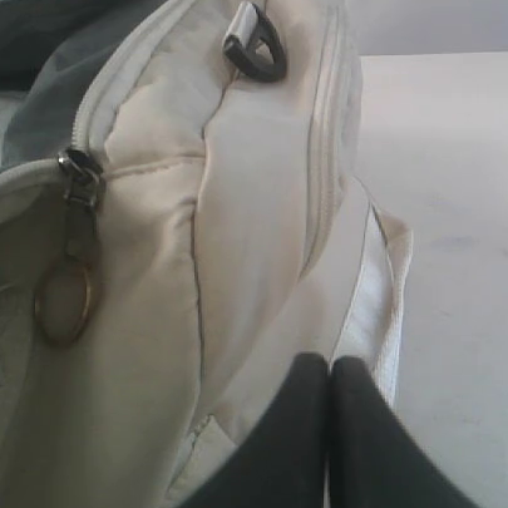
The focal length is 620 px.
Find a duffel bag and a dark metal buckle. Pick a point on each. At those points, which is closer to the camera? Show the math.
Duffel bag: pixel (243, 213), depth ≈ 18.6 cm
Dark metal buckle: pixel (259, 39), depth ≈ 27.3 cm
Comparison: 18.6 < 27.3
Answer: duffel bag
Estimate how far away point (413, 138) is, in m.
0.549
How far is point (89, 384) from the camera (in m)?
0.187
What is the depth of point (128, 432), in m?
0.179
